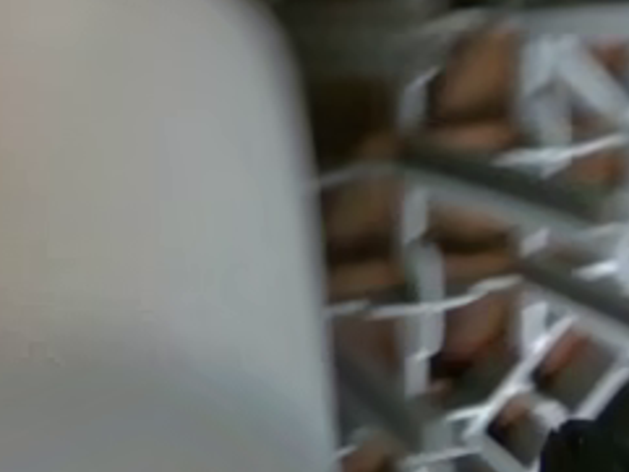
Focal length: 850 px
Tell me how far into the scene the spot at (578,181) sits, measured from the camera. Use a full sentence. From the viewpoint of this photo, the spot at (578,181) is 0.271 meters away.
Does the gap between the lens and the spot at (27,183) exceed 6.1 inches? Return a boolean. false
